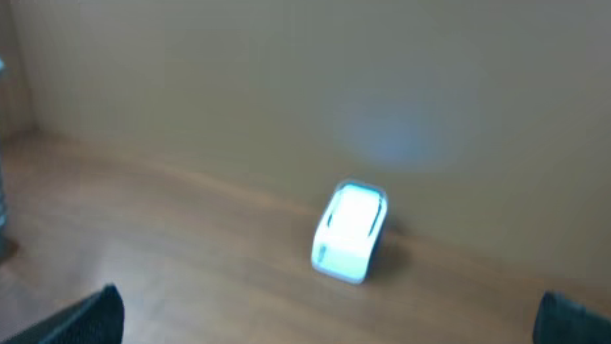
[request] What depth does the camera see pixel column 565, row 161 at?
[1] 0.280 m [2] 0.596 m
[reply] 2
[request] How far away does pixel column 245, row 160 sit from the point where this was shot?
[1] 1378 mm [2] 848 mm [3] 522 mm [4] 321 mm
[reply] 2
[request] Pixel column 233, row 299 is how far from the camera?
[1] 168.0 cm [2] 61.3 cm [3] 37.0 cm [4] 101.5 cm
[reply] 2
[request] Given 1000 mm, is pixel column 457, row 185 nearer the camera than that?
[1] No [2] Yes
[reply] 2
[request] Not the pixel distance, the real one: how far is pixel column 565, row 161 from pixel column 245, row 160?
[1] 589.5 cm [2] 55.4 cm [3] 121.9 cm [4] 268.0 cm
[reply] 2
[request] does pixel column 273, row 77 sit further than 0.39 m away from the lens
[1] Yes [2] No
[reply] 1
